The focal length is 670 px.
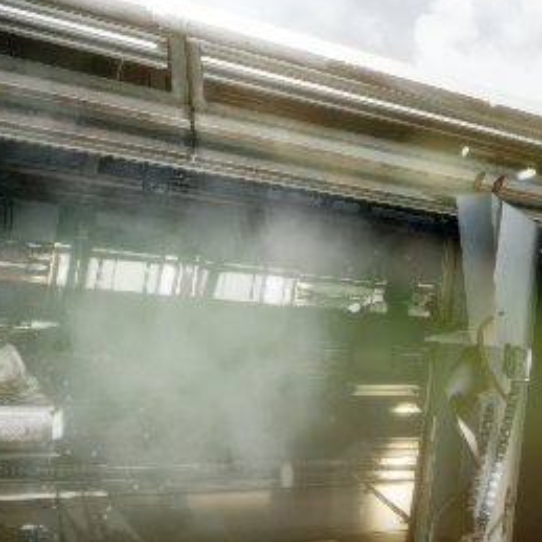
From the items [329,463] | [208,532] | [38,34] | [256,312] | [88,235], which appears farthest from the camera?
[256,312]

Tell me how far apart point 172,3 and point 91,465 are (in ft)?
18.0

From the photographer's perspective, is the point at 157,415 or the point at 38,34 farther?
the point at 157,415

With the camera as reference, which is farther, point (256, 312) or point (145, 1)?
point (256, 312)

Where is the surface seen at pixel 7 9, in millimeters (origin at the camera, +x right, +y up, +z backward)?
(-1576, 1616, -4247)

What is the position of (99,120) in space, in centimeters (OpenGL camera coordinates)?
(-82, 76, -340)

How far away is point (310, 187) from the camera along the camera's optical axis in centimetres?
351

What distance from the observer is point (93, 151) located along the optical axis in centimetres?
316

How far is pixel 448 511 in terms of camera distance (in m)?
3.29

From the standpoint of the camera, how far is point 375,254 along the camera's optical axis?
42.0 feet

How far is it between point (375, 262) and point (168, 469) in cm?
583

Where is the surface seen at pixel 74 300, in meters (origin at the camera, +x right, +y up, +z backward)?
(-2.99, -0.39, -11.23)

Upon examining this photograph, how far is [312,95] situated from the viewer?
5145 millimetres

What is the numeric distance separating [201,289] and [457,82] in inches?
243

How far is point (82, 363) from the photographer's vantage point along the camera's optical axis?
10.3 m

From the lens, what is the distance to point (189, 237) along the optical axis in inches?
454

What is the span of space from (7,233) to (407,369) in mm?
7230

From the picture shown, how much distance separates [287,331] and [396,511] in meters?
4.88

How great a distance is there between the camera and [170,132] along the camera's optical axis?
138 inches

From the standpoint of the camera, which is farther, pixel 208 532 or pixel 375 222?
pixel 375 222

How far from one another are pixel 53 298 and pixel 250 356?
336 centimetres

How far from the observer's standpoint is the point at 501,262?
2.88 meters

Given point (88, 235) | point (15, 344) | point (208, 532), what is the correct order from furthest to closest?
point (88, 235)
point (15, 344)
point (208, 532)
